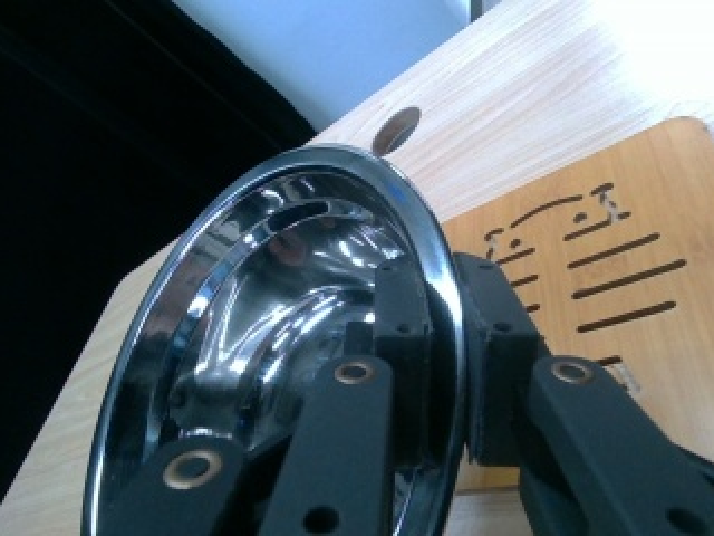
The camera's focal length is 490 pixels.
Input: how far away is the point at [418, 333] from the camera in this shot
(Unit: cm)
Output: 7.9
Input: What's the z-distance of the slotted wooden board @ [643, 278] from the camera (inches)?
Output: 6.7
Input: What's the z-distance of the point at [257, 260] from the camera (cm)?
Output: 19.7
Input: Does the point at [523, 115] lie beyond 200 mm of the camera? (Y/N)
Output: Y
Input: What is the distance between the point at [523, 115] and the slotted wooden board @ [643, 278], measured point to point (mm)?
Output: 140
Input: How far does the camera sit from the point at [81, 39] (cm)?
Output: 135.0
